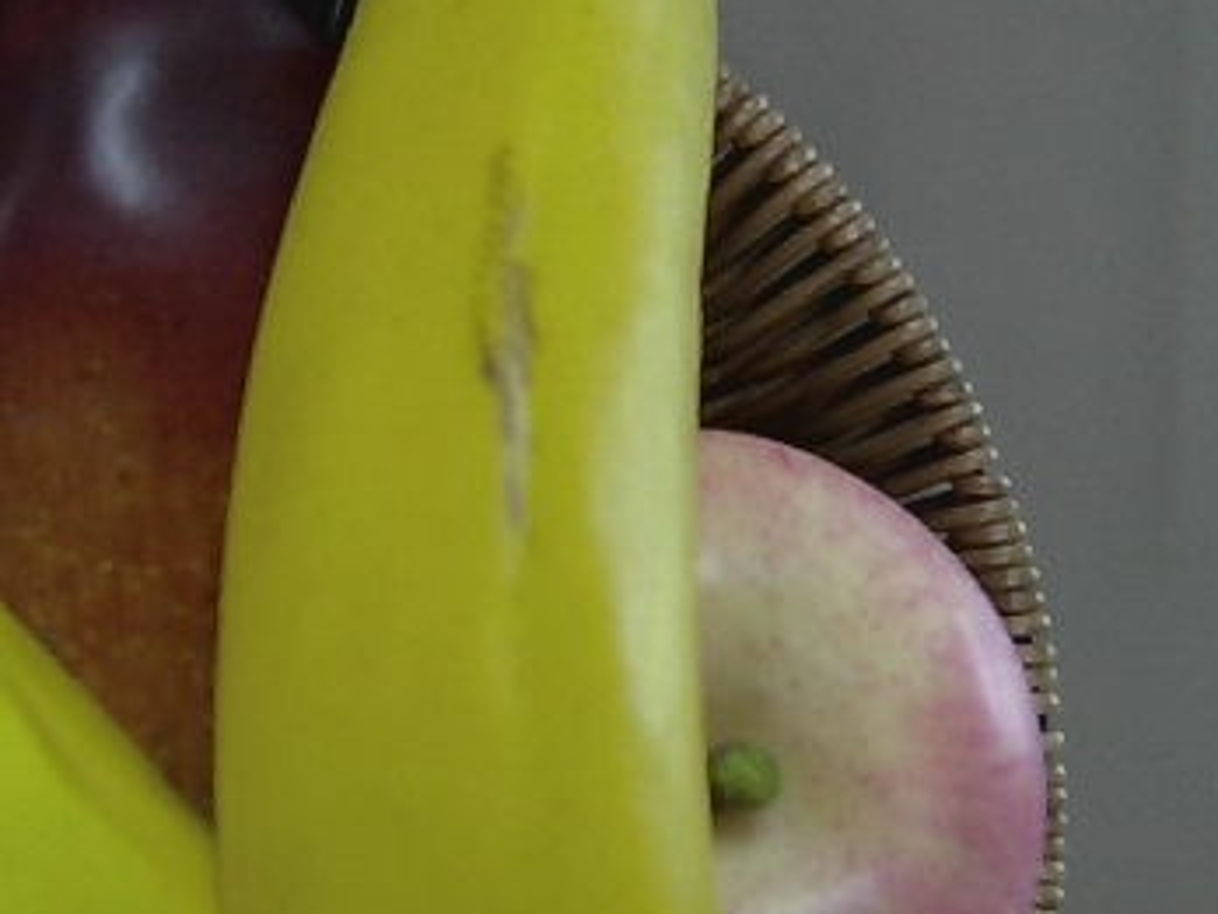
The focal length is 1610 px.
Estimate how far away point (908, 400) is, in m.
0.223
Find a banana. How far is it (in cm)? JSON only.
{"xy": [460, 740], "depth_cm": 12.0}
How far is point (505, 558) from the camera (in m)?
0.122
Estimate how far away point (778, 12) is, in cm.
27.0
